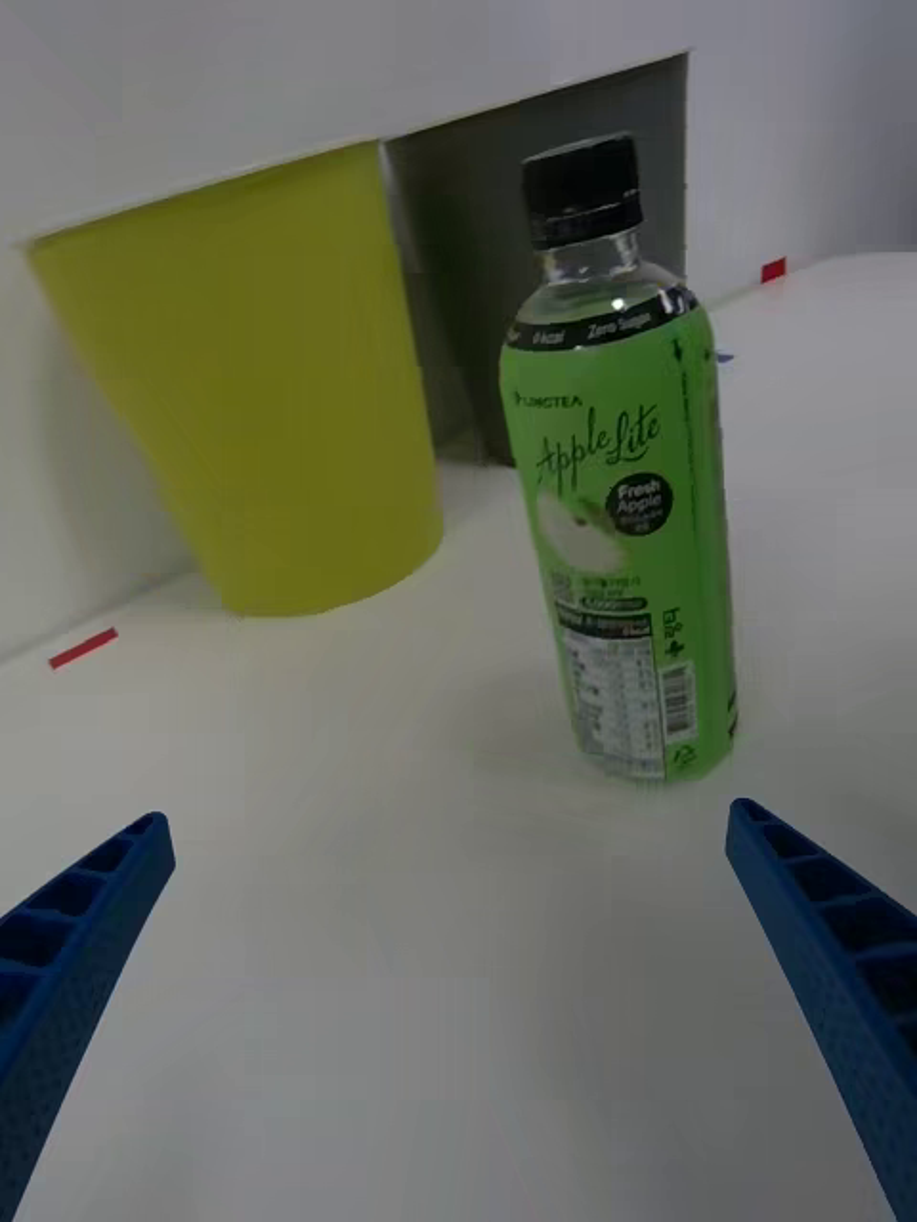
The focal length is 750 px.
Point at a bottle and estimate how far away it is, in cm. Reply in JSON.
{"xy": [610, 392], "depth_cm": 19.6}
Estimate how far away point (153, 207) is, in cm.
31.6
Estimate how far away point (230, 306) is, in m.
0.347
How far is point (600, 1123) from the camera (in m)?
0.184
